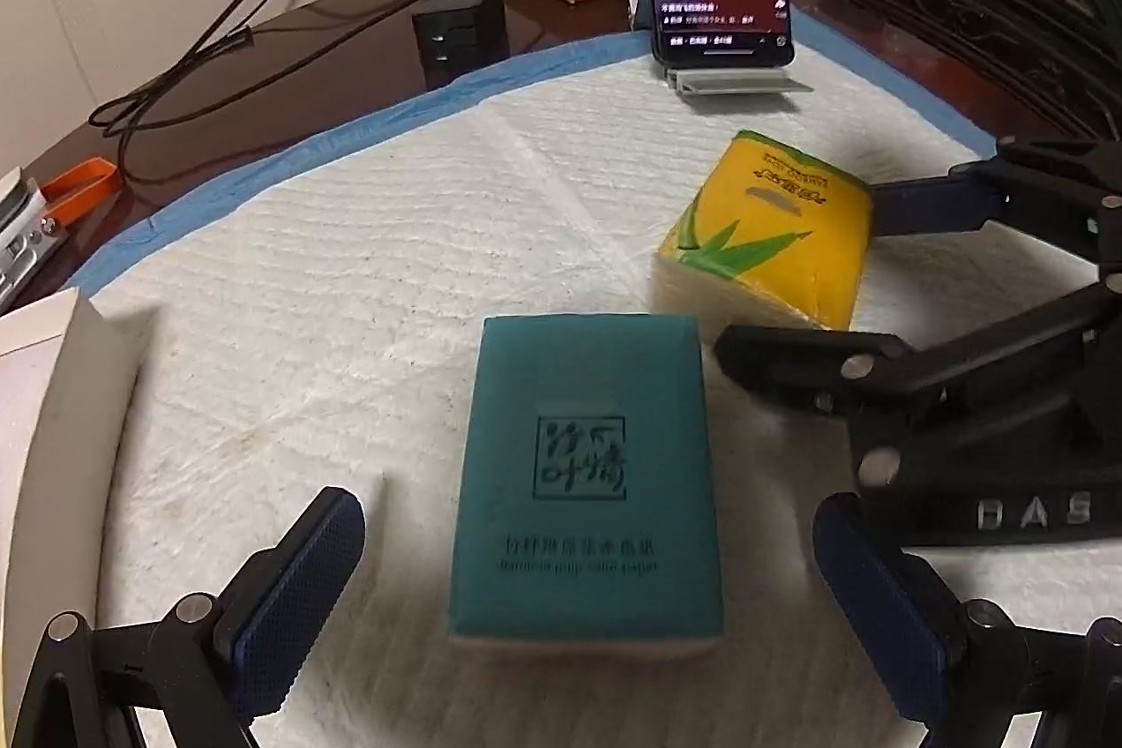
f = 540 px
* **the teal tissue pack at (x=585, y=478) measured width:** 4.8 centimetres
